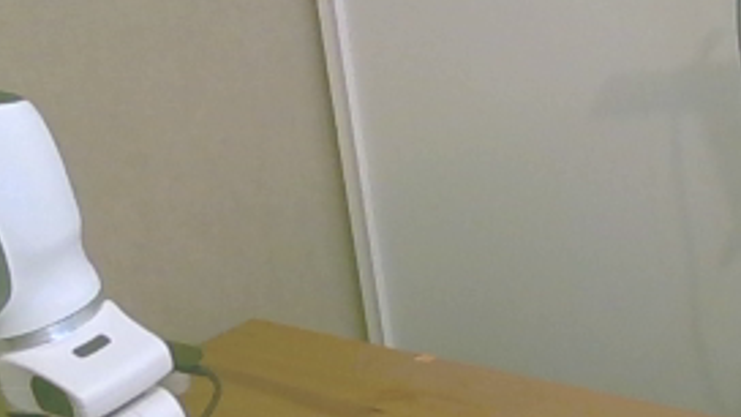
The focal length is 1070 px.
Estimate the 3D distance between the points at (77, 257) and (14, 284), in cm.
5.1
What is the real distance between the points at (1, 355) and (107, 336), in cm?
5.8
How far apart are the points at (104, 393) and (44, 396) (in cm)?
4.0
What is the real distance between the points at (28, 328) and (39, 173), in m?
0.087
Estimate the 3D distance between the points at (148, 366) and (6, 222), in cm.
11.0
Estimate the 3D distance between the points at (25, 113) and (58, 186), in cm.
4.4
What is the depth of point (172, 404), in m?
0.611
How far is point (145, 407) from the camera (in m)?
0.601
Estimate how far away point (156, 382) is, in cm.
61.0
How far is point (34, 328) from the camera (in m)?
0.599
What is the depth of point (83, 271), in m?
0.624
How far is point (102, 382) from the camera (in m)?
0.583
